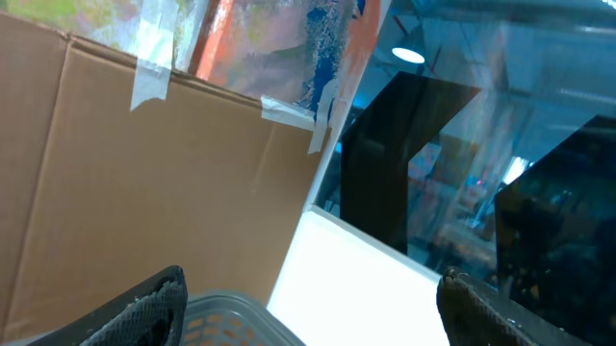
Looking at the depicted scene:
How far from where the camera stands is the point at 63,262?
1.454 feet

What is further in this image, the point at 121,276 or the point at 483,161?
the point at 483,161

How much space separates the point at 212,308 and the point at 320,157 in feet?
1.53

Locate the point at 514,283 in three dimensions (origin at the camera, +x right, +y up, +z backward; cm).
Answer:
(41.3, -22.2, -62.7)

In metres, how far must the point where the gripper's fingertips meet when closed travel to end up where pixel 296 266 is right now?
0.83

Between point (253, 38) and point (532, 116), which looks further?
point (532, 116)

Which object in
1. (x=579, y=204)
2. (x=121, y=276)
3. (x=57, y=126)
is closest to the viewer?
(x=57, y=126)

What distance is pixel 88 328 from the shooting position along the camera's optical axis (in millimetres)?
61

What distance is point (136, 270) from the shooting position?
1.767ft

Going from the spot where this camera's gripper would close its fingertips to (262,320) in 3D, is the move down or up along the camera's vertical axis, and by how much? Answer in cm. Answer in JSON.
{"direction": "down", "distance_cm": 20.3}

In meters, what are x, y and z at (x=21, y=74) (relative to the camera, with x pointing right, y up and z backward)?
(-0.316, 0.109, -0.339)

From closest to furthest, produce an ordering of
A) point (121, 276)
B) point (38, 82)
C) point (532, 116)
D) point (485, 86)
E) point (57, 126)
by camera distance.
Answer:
1. point (38, 82)
2. point (57, 126)
3. point (121, 276)
4. point (532, 116)
5. point (485, 86)

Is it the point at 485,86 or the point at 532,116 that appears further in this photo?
the point at 485,86

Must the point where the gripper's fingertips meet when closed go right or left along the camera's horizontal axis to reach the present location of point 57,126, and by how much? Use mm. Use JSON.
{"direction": "left", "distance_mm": 309}

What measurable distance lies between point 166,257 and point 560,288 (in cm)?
74.3

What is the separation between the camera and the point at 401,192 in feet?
2.52

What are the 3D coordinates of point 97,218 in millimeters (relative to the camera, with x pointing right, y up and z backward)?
(-313, -66, -456)

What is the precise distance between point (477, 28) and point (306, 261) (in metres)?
0.72

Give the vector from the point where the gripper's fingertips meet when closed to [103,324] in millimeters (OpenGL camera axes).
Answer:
(-41, 3, 32)

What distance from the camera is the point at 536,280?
60.6 cm

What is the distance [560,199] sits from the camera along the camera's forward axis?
0.59 meters

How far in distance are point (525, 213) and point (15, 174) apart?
0.83 metres

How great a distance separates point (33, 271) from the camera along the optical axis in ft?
1.38

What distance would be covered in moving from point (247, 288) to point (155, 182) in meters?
0.43

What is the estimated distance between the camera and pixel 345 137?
863 mm

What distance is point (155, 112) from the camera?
1.521ft

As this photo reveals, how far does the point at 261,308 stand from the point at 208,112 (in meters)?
0.34
